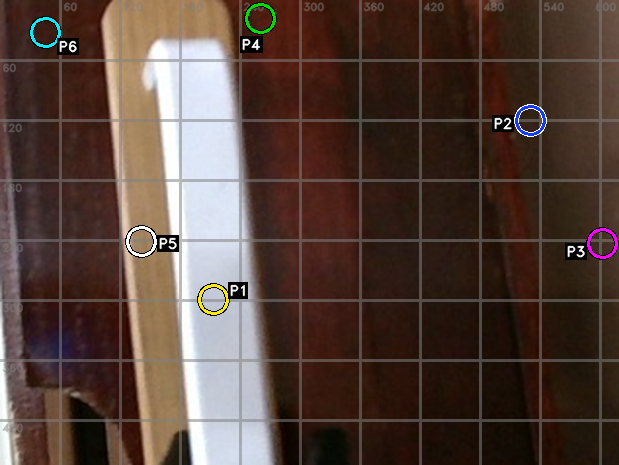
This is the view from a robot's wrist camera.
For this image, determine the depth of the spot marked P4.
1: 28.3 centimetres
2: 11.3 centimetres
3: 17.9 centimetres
3

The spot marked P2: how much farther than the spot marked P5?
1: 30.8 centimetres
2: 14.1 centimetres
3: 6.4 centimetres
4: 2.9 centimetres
2

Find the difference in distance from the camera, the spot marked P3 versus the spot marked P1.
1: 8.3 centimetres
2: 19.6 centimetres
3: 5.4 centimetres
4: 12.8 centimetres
4

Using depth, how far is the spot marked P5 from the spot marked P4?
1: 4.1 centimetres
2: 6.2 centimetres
2

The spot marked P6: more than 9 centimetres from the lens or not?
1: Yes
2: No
1

